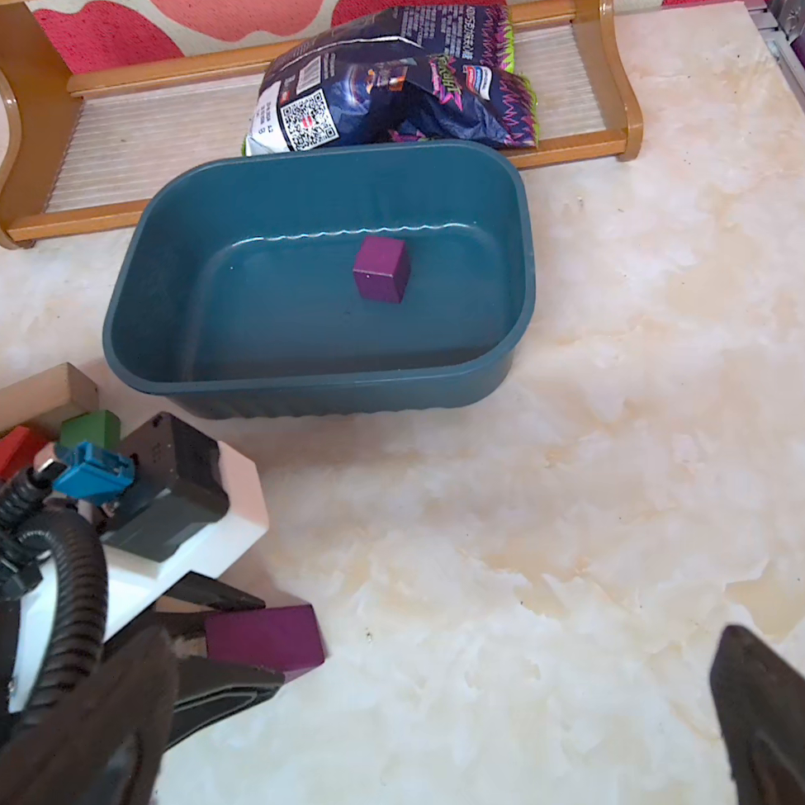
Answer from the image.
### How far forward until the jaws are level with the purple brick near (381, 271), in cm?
~28.0 cm.

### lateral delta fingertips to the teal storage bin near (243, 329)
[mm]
Left: 137 mm.

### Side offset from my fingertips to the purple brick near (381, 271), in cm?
Left: 3.9 cm.

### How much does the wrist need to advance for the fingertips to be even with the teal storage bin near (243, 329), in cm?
~28.4 cm.

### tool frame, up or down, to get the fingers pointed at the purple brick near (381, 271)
Down.

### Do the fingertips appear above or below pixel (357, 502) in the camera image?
Below.

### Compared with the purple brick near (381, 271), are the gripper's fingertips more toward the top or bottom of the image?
Bottom.

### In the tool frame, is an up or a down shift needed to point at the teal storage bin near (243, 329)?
Down.

